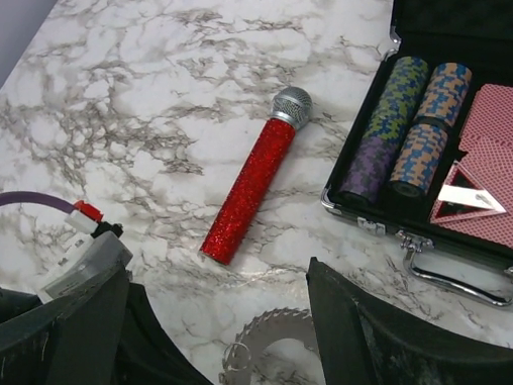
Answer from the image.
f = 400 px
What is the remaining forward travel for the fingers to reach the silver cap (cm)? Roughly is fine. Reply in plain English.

Looks like 32 cm.

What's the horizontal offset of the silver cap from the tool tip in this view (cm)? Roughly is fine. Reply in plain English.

About 8 cm right.

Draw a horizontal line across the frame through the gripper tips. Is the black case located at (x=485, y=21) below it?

No.

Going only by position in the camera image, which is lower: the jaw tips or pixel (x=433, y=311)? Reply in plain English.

Pixel (x=433, y=311) is lower in the camera image.

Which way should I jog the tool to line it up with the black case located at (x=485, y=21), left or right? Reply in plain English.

I'm going with right.

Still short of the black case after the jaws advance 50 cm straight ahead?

no

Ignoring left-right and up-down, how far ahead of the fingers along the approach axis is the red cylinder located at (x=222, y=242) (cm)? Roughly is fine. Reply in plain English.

Roughly 19 cm ahead of the tips.

